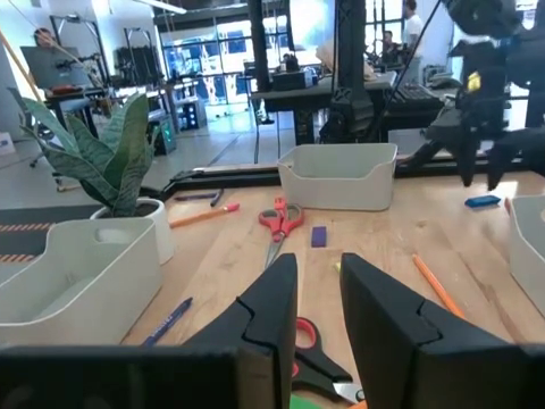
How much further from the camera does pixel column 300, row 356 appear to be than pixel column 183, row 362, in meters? 0.274
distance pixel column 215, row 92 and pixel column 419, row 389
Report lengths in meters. 4.657
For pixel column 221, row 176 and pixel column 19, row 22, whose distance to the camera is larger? pixel column 19, row 22
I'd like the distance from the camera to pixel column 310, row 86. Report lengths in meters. 1.220
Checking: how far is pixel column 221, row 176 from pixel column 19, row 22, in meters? 4.426
